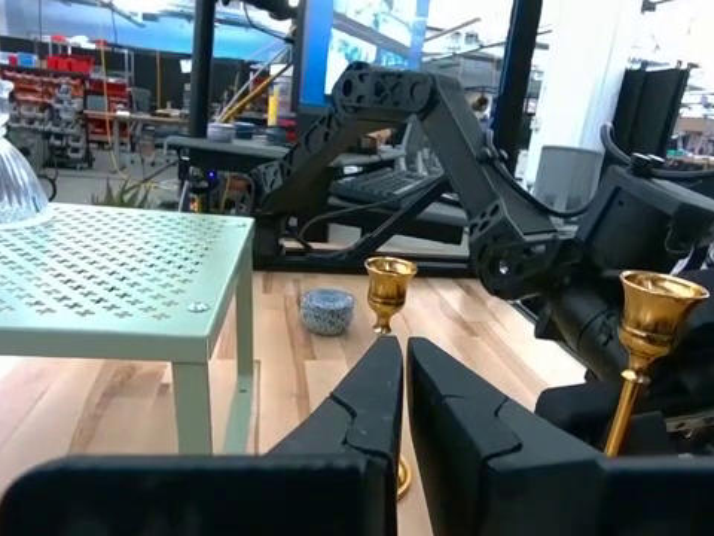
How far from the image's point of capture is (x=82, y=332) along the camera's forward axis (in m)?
0.197

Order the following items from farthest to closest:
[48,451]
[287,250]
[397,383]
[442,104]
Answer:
[287,250] → [442,104] → [48,451] → [397,383]

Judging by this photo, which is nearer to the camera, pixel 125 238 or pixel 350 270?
pixel 125 238

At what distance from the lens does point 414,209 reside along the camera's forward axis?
2.821 feet

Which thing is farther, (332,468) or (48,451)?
(48,451)

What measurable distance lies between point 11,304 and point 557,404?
27.5 centimetres

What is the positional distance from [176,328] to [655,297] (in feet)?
0.642

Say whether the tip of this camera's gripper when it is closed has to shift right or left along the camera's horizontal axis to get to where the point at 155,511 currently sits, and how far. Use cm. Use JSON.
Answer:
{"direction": "left", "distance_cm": 2.6}

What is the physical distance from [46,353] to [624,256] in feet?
1.063

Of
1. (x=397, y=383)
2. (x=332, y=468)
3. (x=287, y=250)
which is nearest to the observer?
(x=332, y=468)

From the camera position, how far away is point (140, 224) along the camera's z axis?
338 mm

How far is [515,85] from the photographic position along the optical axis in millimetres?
739

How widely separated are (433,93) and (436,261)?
16.92 inches

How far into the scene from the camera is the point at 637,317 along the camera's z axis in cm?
19.4

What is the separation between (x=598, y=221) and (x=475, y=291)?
41.4cm

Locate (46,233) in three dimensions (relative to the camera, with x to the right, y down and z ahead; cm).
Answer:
(-19.5, -2.2, 30.3)

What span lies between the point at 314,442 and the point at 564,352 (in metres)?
0.582

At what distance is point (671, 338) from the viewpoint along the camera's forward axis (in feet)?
0.625

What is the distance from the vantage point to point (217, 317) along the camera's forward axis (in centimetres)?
22.6

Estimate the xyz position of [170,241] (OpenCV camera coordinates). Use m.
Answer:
(-0.120, -0.017, 0.311)

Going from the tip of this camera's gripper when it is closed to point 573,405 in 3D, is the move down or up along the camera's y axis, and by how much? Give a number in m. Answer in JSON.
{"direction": "down", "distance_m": 0.055}

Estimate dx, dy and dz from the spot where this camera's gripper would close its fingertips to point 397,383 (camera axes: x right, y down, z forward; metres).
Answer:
(-0.004, 0.000, -0.027)

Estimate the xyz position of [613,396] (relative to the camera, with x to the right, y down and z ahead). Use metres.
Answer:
(0.139, 0.070, 0.257)

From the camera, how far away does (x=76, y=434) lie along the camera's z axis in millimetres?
351

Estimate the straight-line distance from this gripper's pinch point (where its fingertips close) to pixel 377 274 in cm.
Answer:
17.5

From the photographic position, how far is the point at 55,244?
28.5 centimetres
